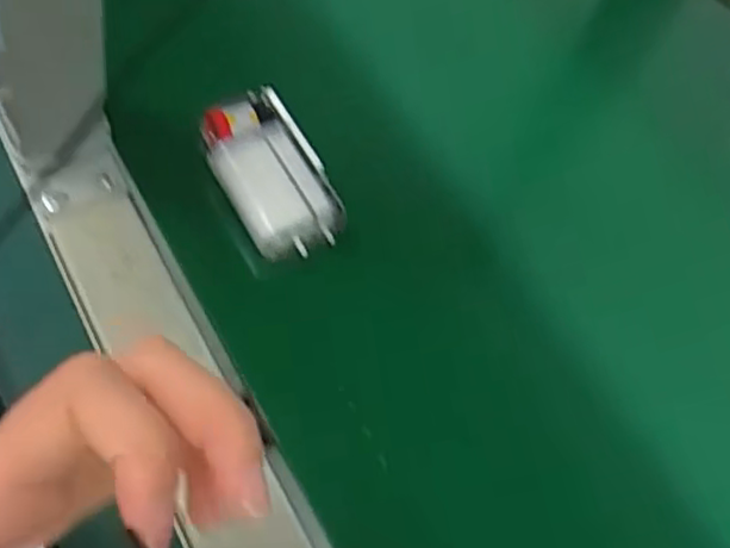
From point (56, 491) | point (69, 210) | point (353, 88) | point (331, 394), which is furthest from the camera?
point (331, 394)

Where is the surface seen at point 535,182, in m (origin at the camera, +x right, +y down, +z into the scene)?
(0.124, -0.069, 0.621)

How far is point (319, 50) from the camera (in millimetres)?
436

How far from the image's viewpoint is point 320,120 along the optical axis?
1.634ft

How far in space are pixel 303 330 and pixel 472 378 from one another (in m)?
0.14

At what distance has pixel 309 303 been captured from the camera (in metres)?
0.64

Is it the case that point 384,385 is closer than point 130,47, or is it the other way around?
point 130,47

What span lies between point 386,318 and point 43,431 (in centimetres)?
49.5

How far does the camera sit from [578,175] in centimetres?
61.3

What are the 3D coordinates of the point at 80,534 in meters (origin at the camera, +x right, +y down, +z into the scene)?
(-0.094, 0.085, 0.271)

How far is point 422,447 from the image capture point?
710 millimetres

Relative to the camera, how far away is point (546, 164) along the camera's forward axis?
2.008ft

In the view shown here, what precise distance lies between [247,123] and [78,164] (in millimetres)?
79

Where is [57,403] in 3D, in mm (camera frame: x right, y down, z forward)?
(-66, 27, 172)

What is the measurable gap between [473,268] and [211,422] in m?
0.48

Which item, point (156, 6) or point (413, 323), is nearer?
point (156, 6)

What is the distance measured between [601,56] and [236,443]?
1.710 ft

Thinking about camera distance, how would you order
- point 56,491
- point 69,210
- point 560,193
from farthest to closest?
point 560,193 → point 69,210 → point 56,491

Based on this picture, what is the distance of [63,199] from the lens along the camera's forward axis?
0.35 meters

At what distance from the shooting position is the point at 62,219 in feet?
1.12

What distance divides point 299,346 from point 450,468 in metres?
0.17

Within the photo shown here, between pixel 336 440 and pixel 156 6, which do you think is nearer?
pixel 156 6

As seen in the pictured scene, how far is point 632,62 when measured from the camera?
0.61 metres
